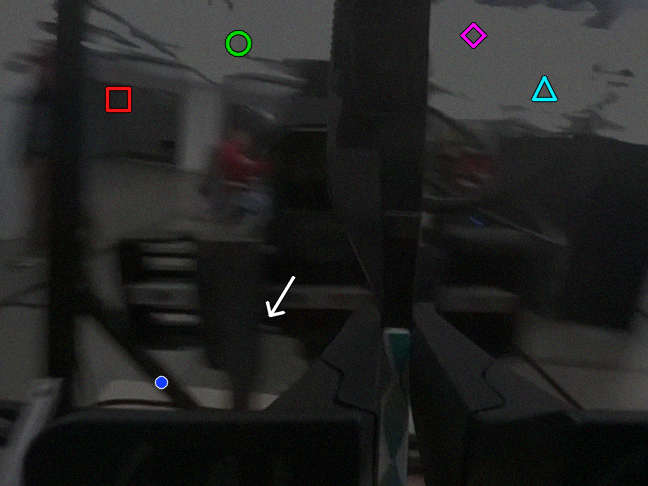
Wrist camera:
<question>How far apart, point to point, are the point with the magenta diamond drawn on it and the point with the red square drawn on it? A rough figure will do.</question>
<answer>12 ft</answer>
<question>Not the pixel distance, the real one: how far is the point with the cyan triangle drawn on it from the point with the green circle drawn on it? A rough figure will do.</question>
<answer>10 ft</answer>
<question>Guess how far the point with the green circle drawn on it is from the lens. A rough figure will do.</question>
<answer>15 ft</answer>
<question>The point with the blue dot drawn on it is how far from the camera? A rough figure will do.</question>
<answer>2 ft</answer>
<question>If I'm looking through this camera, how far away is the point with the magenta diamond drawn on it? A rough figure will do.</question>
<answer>13 ft</answer>
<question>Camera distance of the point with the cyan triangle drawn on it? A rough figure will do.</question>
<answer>13 ft</answer>
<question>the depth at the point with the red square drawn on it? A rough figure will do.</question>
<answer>16 ft</answer>
